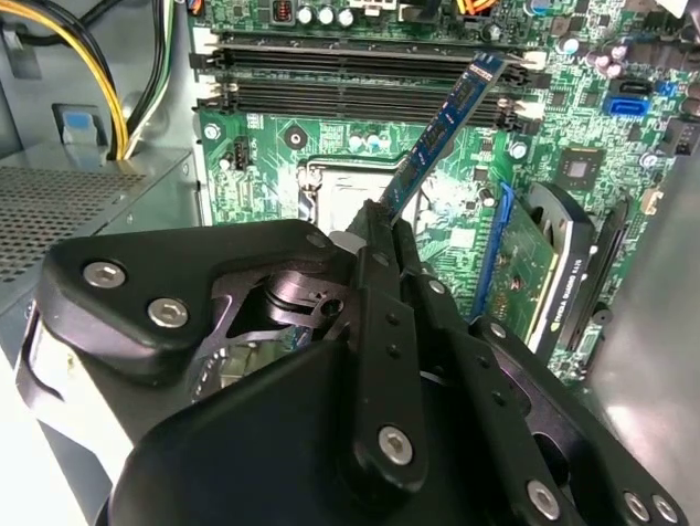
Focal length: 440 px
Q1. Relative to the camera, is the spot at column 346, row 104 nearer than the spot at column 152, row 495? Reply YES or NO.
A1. NO

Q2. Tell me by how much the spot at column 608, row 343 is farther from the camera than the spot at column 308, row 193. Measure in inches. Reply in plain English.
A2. It's 1.6 in farther away.

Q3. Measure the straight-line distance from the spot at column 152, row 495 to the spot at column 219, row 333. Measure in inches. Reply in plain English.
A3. About 1.9 in.

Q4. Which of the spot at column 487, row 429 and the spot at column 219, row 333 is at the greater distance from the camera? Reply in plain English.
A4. Farther: the spot at column 219, row 333

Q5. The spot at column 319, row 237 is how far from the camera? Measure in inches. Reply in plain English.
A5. It's about 4.7 in away.

